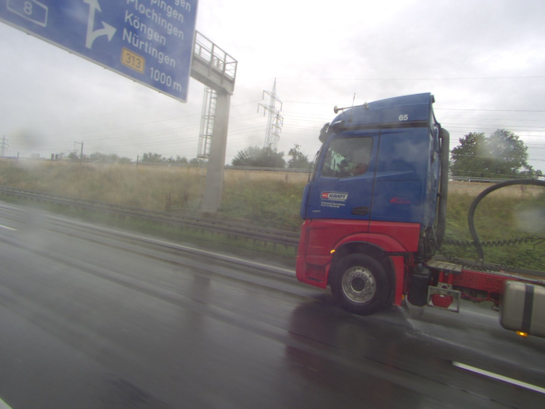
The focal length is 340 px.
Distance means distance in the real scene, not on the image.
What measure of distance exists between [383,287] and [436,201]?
1.55 metres

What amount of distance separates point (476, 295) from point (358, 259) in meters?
1.90

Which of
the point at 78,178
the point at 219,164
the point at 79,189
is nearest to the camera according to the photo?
the point at 219,164

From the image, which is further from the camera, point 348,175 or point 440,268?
point 348,175

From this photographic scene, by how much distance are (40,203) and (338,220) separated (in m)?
24.8

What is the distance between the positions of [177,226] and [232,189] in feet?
21.4

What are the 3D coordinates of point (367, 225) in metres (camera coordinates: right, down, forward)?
(1.64, 0.34, 5.82)

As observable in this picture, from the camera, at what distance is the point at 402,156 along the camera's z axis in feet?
18.0

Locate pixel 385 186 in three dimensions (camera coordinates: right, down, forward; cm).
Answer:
(191, -28, 567)

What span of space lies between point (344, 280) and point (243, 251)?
8.78m

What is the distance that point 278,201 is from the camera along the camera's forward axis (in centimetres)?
2020

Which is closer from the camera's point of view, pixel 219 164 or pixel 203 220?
pixel 203 220

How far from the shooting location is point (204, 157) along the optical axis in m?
19.4

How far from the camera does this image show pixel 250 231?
57.3 feet

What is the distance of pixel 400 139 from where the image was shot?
5.65 m

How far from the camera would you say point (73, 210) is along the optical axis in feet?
68.7

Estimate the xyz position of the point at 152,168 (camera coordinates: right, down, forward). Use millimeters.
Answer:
(-11101, -3191, 31143)

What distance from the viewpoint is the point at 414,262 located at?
5320mm

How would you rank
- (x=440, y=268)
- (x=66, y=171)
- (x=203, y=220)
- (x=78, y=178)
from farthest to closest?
(x=66, y=171), (x=78, y=178), (x=203, y=220), (x=440, y=268)

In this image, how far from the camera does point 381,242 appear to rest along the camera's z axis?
562cm

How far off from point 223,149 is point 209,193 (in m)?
2.53

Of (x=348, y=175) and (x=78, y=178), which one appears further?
(x=78, y=178)

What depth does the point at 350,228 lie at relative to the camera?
600 centimetres
